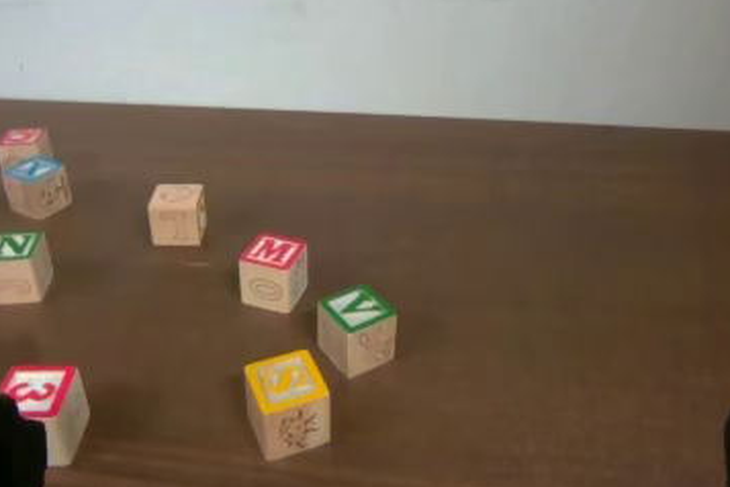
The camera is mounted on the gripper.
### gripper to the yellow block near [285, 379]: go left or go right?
left

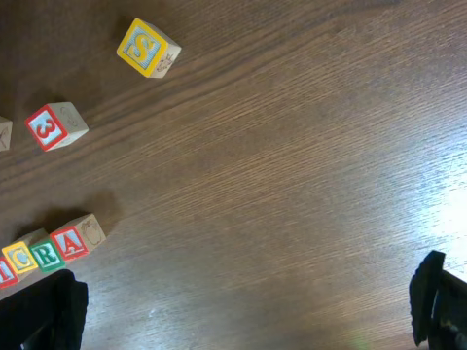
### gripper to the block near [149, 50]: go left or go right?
left

